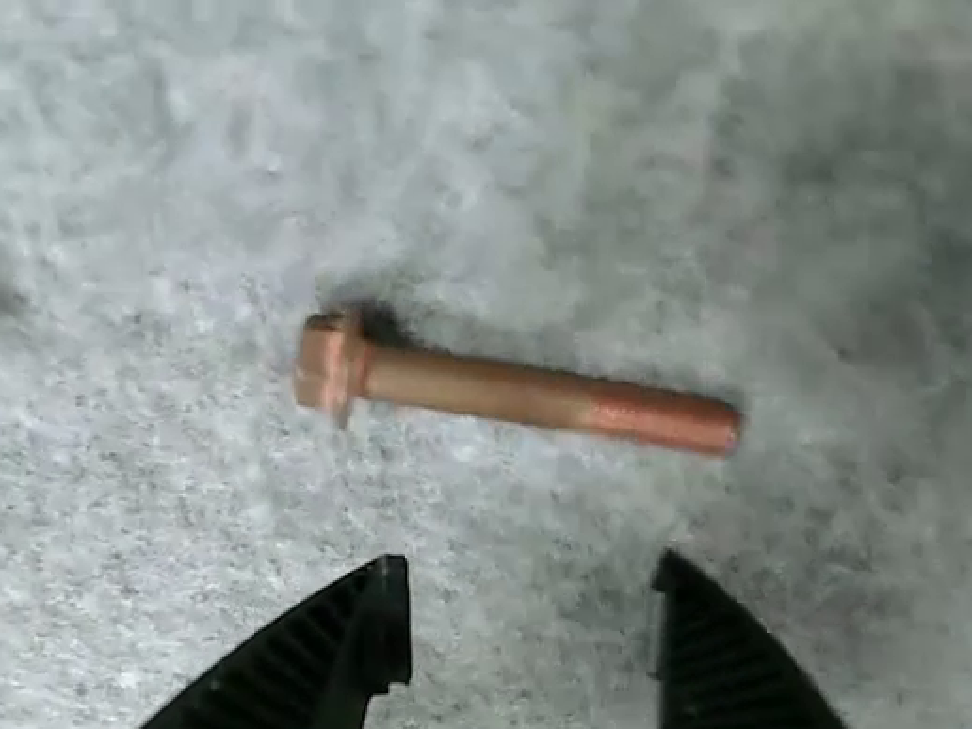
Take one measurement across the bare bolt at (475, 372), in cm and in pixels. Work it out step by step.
Actual size ≈ 6.6 cm
Edge pixels: (297, 358), (679, 390)
Size in pixels = √((679 − 297)² + (390 − 358)²) = 383 px
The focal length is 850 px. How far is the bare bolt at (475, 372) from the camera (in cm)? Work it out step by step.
Depth = focal length × actual size ÷ size in pixels = 850 × 6.6 ÷ 383 = 14.6 cm
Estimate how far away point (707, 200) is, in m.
0.131
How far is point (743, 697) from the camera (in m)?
0.097
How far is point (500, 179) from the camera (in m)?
0.132
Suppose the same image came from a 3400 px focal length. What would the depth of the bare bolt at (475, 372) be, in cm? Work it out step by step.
Depth = focal length × actual size ÷ size in pixels = 3400 × 6.6 ÷ 383 = 58.6 cm
